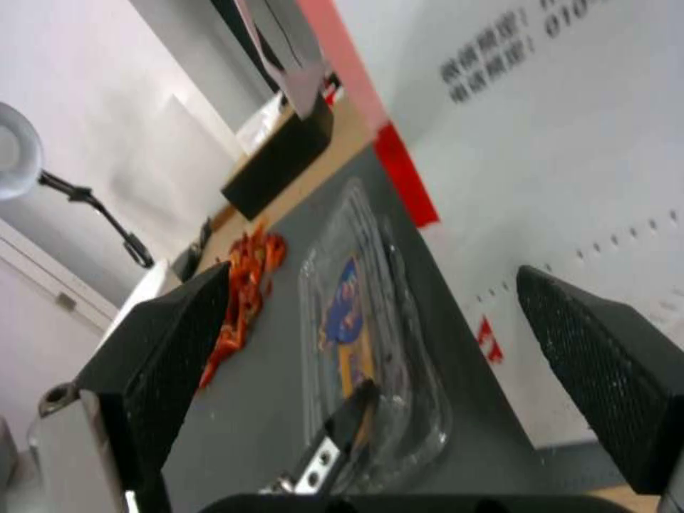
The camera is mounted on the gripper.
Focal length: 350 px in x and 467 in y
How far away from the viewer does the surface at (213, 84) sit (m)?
approximately 0.810 meters
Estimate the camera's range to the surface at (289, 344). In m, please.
approximately 0.402 meters
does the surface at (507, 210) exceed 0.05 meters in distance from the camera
yep
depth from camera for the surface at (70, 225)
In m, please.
approximately 0.989 meters
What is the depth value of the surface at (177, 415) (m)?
approximately 0.086 meters
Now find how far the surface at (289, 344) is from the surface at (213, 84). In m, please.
approximately 0.611 meters
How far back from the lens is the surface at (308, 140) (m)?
approximately 0.644 meters
